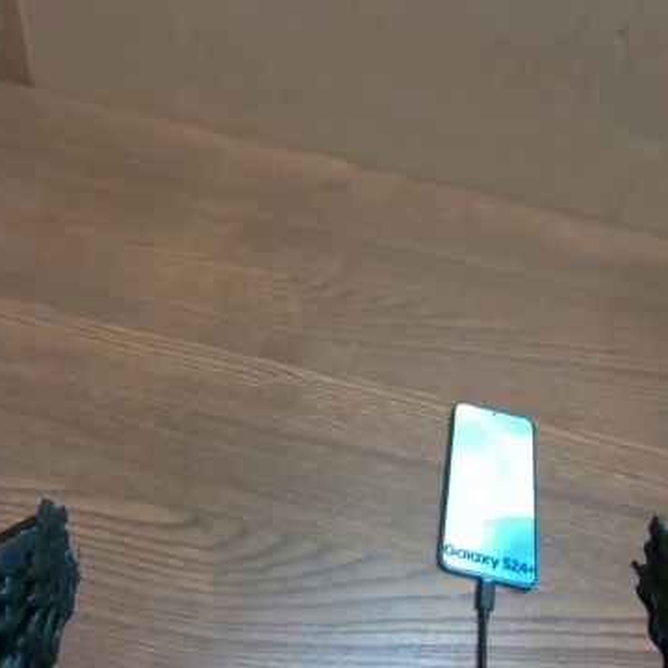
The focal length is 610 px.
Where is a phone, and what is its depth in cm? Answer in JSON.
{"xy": [487, 522], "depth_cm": 47.4}
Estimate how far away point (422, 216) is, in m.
0.756
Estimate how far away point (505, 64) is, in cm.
70.7
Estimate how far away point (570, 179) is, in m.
0.795
